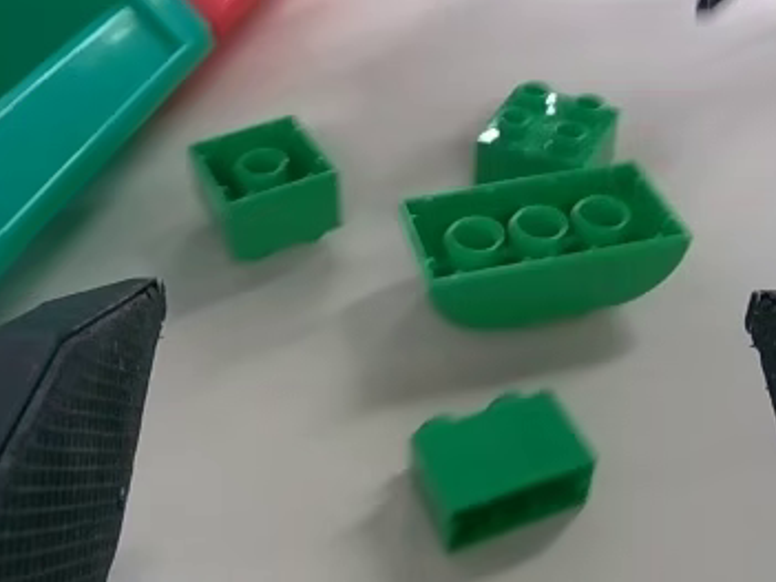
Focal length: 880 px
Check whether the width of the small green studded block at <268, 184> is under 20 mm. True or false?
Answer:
False
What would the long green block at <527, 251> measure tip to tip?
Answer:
61 mm
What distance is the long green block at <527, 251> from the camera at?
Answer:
205 mm
